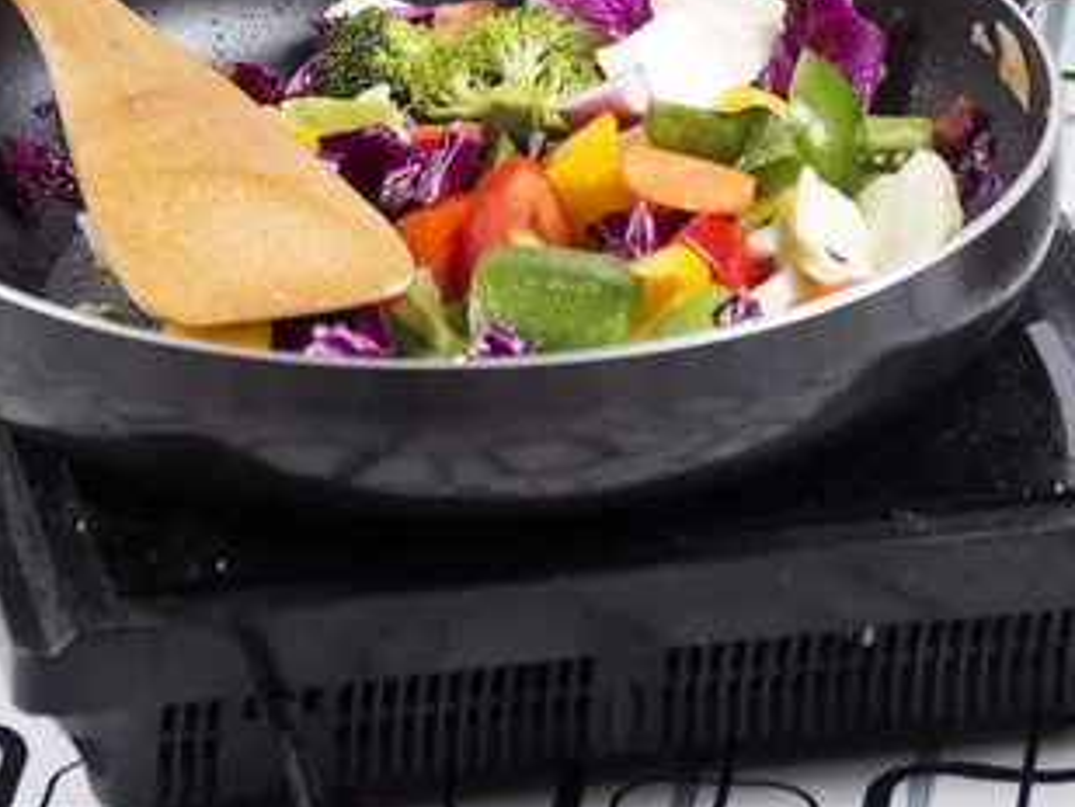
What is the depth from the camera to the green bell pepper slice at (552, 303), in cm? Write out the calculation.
Opposite edges: (467, 292), (634, 313)
Actual size parallel to the image plane ≈ 4.2 cm
Apparent size = √((634 - 467)² + (313 - 292)²) = 168 px
Focal length ≈ 4910 px
Depth = focal length · actual size / apparent size = 4910 · 4.2 / 168 = 122.8 cm
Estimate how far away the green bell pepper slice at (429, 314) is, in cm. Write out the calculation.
Opposite edges: (417, 269), (456, 357)
Actual size parallel to the image plane ≈ 2.4 cm
Apparent size = √((456 - 417)² + (357 - 269)²) = 96 px
Depth = focal length · actual size / apparent size = 4910 · 2.4 / 96 = 122.8 cm
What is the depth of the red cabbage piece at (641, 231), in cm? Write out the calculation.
Opposite edges: (594, 250), (674, 214)
Actual size parallel to the image plane ≈ 2.3 cm
Apparent size = √((674 - 594)² + (250 - 214)²) = 88 px
Depth = focal length · actual size / apparent size = 4910 · 2.3 / 88 = 128.3 cm
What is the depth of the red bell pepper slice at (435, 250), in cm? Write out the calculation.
Opposite edges: (450, 195), (450, 295)
Actual size parallel to the image plane ≈ 2.6 cm
Apparent size = 295 - 195 = 100 px
Depth = focal length · actual size / apparent size = 4910 · 2.6 / 100 = 127.7 cm
